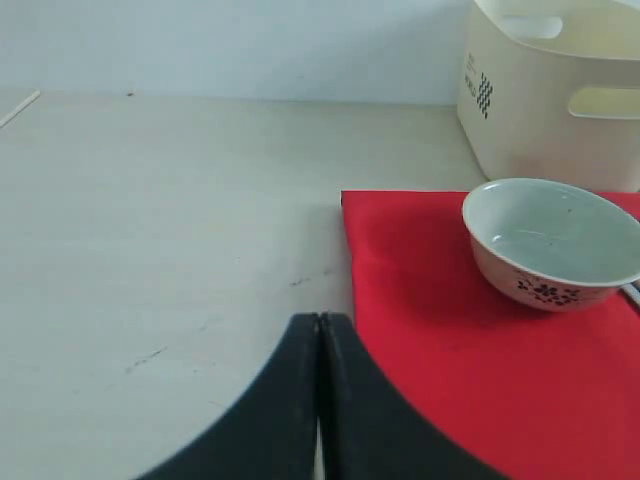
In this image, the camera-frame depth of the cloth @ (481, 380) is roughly 30.5 centimeters.
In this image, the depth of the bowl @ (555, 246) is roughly 39.2 centimeters.
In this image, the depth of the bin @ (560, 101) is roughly 41.7 centimeters.
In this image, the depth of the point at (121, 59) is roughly 64.1 centimeters.
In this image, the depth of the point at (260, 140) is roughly 57.6 centimeters.
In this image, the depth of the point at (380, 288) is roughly 36.2 centimeters.
